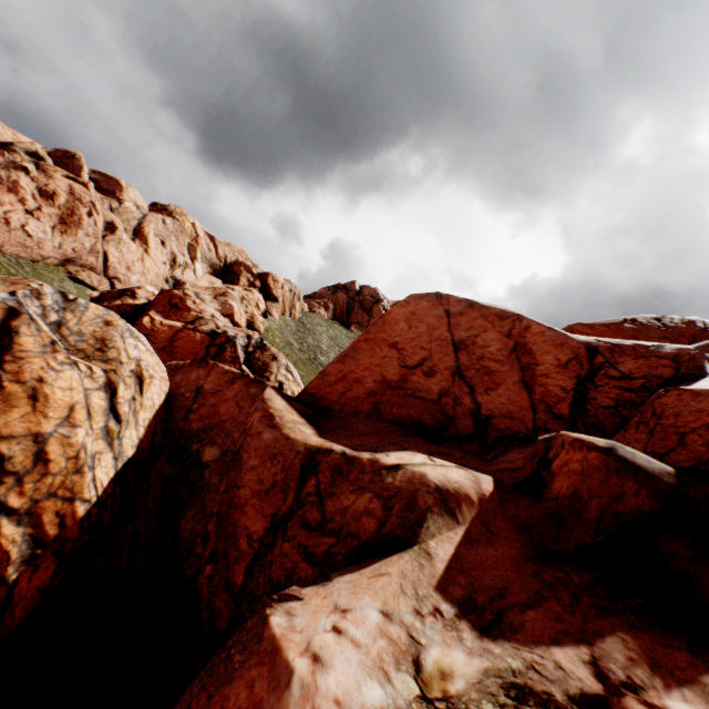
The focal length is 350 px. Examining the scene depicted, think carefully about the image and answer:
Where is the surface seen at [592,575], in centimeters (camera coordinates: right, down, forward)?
(544, 506, 812)

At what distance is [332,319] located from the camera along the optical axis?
228 ft

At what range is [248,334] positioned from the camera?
77.4ft

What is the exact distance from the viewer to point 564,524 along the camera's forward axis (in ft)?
32.4

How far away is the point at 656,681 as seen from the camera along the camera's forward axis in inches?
225

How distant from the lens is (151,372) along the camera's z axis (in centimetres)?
1497

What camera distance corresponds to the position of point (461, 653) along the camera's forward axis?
6.21 meters

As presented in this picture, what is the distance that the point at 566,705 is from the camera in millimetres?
5371

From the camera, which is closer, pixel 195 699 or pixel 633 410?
pixel 195 699

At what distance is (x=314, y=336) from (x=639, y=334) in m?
39.8

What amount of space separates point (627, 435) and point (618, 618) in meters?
8.88

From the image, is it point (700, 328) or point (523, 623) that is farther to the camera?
point (700, 328)

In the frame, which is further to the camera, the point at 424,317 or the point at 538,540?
the point at 424,317

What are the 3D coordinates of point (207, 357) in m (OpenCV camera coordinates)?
(-8.64, 0.16, 20.88)

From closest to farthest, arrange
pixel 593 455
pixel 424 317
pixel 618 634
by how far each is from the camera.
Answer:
pixel 618 634
pixel 593 455
pixel 424 317

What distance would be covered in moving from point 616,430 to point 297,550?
581 inches

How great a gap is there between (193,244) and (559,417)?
1599 inches

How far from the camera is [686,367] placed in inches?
627

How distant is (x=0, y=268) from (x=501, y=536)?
2557 cm

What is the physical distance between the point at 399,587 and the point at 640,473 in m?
7.32

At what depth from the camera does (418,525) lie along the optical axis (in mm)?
8969

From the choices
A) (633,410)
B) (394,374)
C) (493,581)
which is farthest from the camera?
(394,374)

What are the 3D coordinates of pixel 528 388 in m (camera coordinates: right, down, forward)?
(9.27, 1.80, 18.84)
